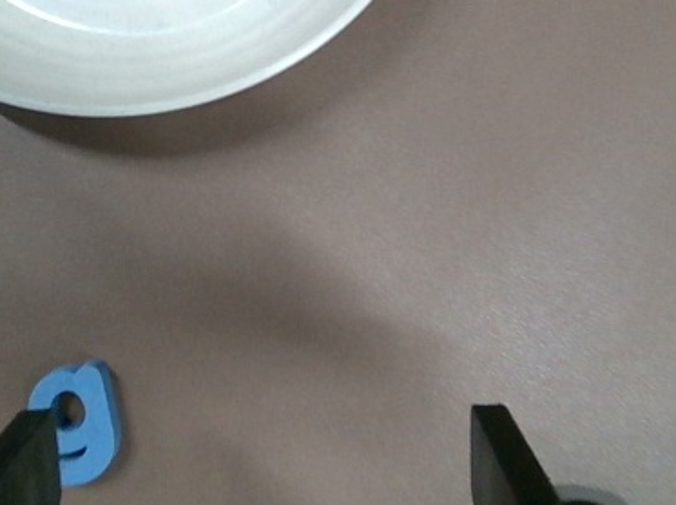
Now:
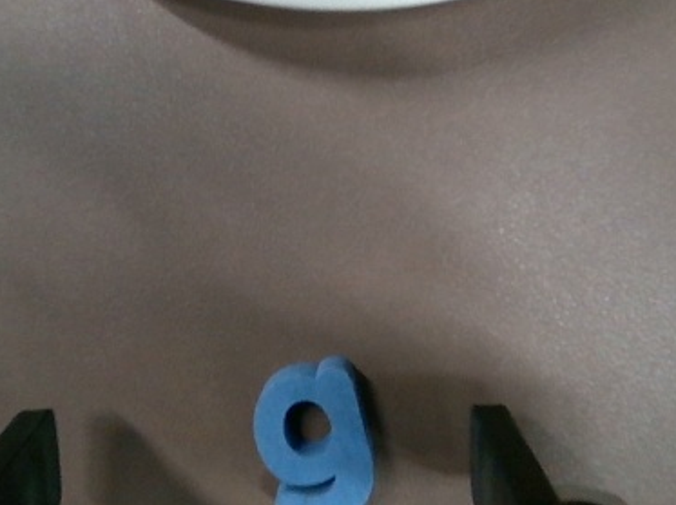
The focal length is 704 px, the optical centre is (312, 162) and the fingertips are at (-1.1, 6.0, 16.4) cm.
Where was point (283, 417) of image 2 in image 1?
[51, 402]
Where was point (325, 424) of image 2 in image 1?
[81, 407]
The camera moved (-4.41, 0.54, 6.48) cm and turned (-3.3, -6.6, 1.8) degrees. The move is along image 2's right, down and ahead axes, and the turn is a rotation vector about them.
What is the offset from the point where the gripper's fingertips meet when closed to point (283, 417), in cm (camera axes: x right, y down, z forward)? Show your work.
In image 1: (51, 402)
Lens distortion: small
Corrected for the turn = (51, 402) rotated by (3.3, 6.6, -1.8) degrees = (150, 357)
Disparity in x = 150 - 283 = -133 px
Pixels from centre = 150 - 312 = -162 px
Depth = (focal length * move right - pixels from centre * move ahead) / disparity = (704 * (-4.41) - (-162) * 6.48) / (-133) = (-3104.64 - (-1049.76)) / (-133) = -2054.88 / (-133) = 15.5 cm
Right of the camera = (x - centre x) * depth / focal length = (283 - 312) * 15.5 / 704 = -0.6 cm
Down from the camera = (y - centre y) * depth / focal length = (417 - 162) * 15.5 / 704 = 5.6 cm
Offset = (right, down, depth) - fingertips = (-0.6, 5.6, 15.5) - (-1.1, 6.0, 16.4) = (0.5, -0.4, -0.9) cm
Between the fingers? yes
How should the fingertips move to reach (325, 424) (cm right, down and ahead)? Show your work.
In image 1: (81, 407)
Lens distortion: small
Corrected for the turn = (81, 407) rotated by (3.3, 6.6, -1.8) degrees = (178, 361)
Disparity in x = 178 - 325 = -147 px
Pixels from centre = 178 - 312 = -134 px
Depth = (focal length * move right - pixels from centre * move ahead) / disparity = (704 * (-4.41) - (-134) * 6.48) / (-147) = (-3104.64 - (-868.32)) / (-147) = -2236.32 / (-147) = 15.2 cm
Right of the camera = (x - centre x) * depth / focal length = (325 - 312) * 15.2 / 704 = 0.3 cm
Down from the camera = (y - centre y) * depth / focal length = (424 - 162) * 15.2 / 704 = 5.7 cm
Offset = (right, down, depth) - fingertips = (0.3, 5.7, 15.2) - (-1.1, 6.0, 16.4) = (1.4, -0.3, -1.2) cm
Between the fingers? yes
